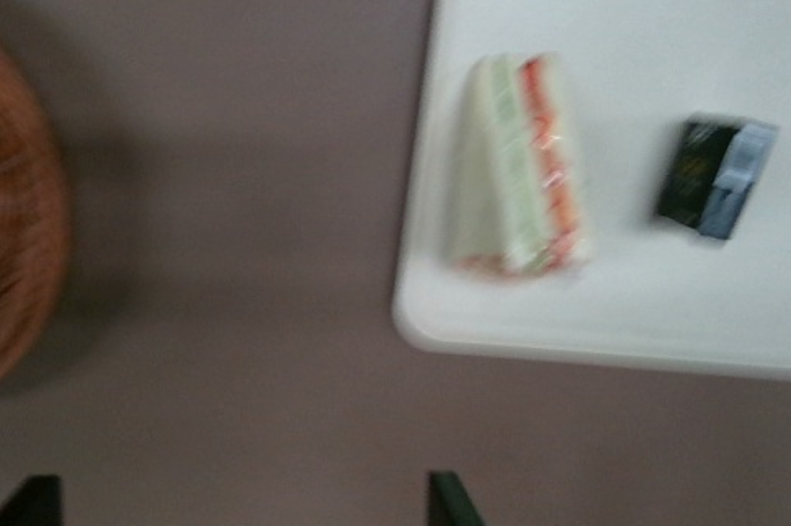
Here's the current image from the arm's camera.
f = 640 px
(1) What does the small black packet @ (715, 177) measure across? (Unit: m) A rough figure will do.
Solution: 0.06
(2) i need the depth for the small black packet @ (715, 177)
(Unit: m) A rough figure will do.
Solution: 0.38
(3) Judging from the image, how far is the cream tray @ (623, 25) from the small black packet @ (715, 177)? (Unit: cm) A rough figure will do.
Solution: 11
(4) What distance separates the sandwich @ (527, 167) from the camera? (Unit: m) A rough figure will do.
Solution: 0.36
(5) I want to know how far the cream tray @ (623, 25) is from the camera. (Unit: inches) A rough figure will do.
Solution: 16
